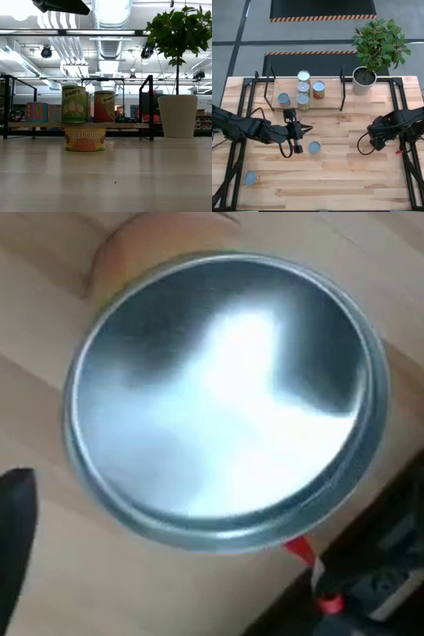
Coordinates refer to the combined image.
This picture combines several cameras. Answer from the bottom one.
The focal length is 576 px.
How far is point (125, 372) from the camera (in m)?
0.122
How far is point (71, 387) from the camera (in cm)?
11.9
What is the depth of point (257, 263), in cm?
11.5
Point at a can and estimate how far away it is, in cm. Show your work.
Location: (225, 397)
Endpoints: (73, 360), (377, 444)
Span in pixels = sqrt((377 - 73)^2 + (444 - 360)^2) = 315 px
Physical span: about 7.0 cm
Depth = focal length * physical span / span in pixels = 576 * 7.0 / 315 = 12.8 cm
